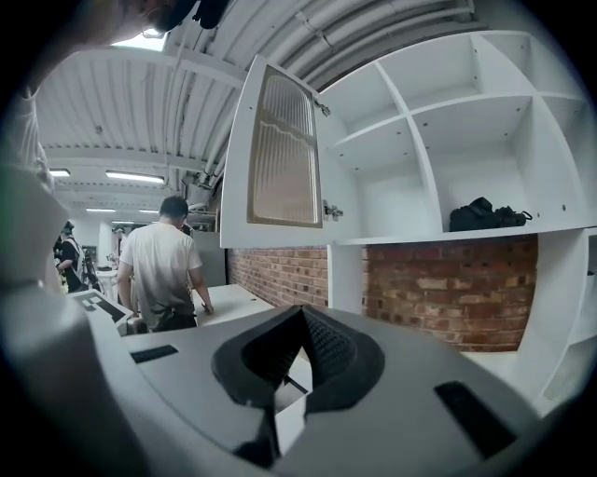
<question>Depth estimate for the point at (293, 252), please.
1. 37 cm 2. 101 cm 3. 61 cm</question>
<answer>2</answer>
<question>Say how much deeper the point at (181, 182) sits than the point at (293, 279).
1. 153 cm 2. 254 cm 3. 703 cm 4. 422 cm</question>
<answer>1</answer>
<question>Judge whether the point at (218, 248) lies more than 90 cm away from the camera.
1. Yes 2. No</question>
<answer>1</answer>
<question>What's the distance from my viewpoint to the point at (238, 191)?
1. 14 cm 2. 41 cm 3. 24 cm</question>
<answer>3</answer>
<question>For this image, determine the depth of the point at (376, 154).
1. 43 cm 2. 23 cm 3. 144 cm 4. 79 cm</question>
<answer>1</answer>
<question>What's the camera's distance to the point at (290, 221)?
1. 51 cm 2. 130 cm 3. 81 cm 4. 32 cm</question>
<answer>4</answer>
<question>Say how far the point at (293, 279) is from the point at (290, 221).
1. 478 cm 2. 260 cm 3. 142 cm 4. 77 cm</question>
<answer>4</answer>
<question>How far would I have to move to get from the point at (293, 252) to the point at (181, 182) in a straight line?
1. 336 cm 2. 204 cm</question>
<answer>1</answer>
